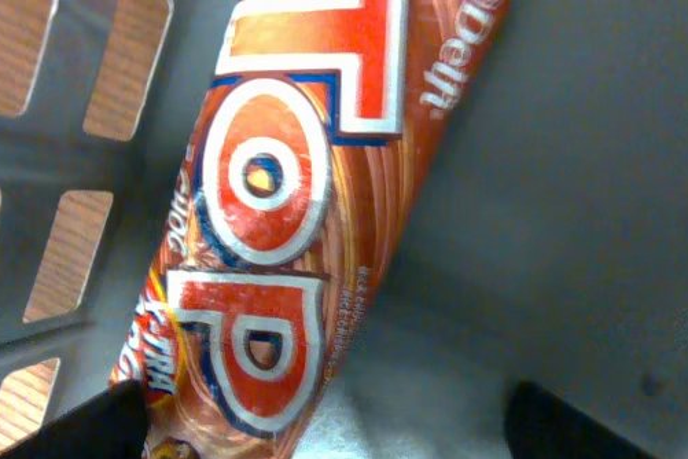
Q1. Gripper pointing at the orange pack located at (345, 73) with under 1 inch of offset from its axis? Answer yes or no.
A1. no

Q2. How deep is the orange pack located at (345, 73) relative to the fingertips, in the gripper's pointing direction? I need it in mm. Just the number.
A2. 13

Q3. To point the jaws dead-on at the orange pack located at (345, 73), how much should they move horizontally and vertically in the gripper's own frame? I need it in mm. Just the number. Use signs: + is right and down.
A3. [4, -65]

